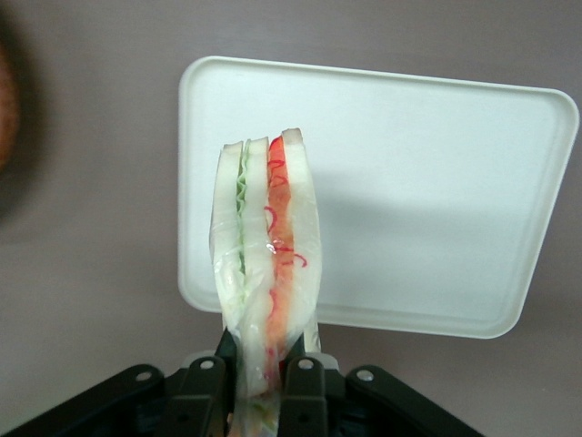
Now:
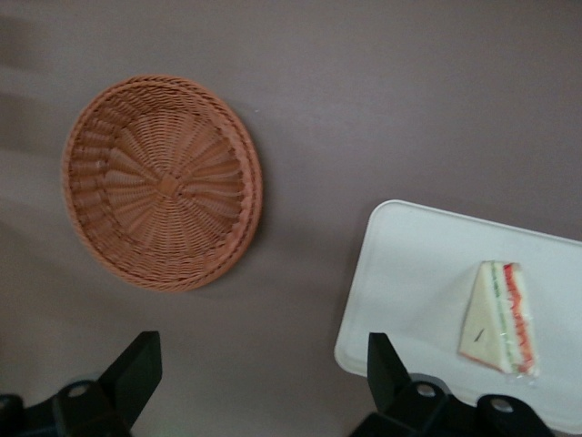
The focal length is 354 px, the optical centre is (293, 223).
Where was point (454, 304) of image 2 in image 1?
[322, 200]
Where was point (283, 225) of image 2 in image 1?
[73, 125]
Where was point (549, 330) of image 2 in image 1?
[446, 215]
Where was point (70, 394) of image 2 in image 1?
on the gripper
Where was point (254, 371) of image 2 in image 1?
[92, 331]
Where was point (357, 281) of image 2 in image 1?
[191, 189]
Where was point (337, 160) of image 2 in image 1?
[123, 13]
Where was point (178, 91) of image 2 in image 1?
out of view
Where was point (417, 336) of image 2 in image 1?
hidden
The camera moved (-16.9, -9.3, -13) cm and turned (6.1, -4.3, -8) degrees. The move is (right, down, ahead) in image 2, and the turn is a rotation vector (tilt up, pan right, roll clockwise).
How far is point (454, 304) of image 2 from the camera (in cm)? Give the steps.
Match in image 1: (322, 200)
Lens distortion: small
Without the rotation = (322, 200) rotated by (-6.1, 4.3, 8) degrees = (349, 244)
Shift in x = 349 - 454 = -105 px
Pixels from centre = 349 - 293 = 56 px
Depth = (focal length * move right - pixels from centre * move ahead) / shift = (354 * (-16.9) - 56 * (-13)) / (-105) = (-5982.6 - (-728)) / (-105) = -5254.6 / (-105) = 50.0 cm
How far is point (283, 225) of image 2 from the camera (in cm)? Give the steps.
Match in image 1: (73, 125)
Lens distortion: small
Without the rotation = (73, 125) rotated by (-6.1, 4.3, 8) degrees = (125, 142)
Shift in x = 125 - 283 = -158 px
Pixels from centre = 125 - 293 = -168 px
Depth = (focal length * move right - pixels from centre * move ahead) / shift = (354 * (-16.9) - (-168) * (-13)) / (-158) = (-5982.6 - 2184) / (-158) = -8166.6 / (-158) = 51.7 cm
